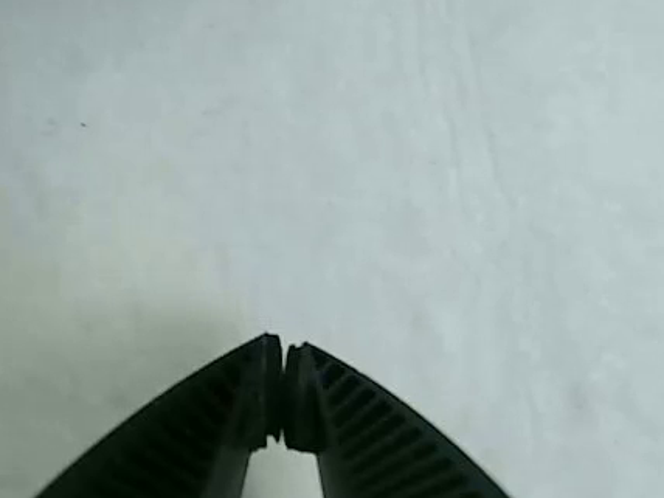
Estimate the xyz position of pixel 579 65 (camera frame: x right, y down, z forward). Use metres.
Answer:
(0.060, -0.044, 0.175)

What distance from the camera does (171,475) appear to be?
95 mm

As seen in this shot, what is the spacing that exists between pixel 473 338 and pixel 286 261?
0.046 metres

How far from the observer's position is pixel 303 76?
0.574ft

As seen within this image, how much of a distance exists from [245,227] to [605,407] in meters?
0.090

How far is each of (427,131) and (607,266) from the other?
0.169ft

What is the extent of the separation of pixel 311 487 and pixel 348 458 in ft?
0.181

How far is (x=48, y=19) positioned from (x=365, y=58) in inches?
3.22

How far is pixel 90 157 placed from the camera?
171mm

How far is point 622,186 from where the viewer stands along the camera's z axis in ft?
0.549

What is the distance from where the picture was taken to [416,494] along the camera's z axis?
93mm

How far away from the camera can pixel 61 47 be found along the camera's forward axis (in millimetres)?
178

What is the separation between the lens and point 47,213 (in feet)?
0.550

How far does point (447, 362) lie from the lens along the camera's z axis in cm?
15.8

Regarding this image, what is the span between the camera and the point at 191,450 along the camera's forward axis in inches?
3.95

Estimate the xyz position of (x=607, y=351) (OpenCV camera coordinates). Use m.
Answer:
(0.061, 0.023, 0.158)

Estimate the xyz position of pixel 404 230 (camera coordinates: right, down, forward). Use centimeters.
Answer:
(1.7, -0.4, 16.5)

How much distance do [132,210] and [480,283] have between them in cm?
8.4
